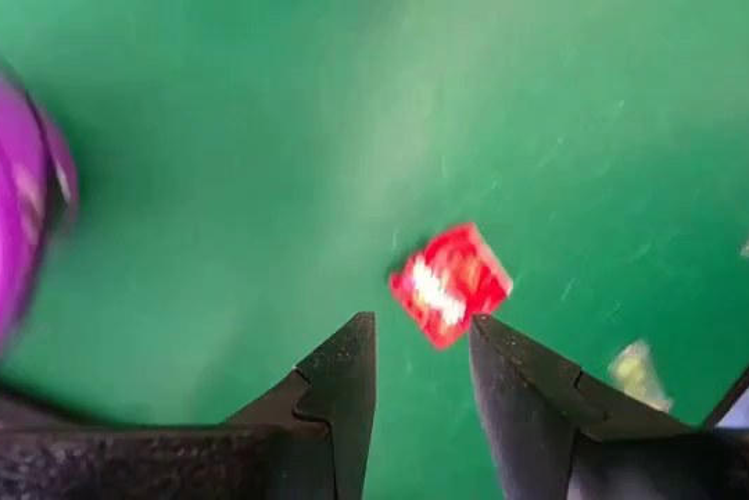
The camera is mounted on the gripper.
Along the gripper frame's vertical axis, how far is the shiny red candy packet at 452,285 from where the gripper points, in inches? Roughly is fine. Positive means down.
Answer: 3
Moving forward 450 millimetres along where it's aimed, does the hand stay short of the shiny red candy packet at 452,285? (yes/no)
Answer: No.
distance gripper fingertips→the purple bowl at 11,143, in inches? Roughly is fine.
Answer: 6
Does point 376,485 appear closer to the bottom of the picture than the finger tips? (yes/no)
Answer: Yes.
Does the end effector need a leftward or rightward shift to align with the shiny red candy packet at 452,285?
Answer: right
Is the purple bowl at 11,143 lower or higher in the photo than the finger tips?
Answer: Higher.
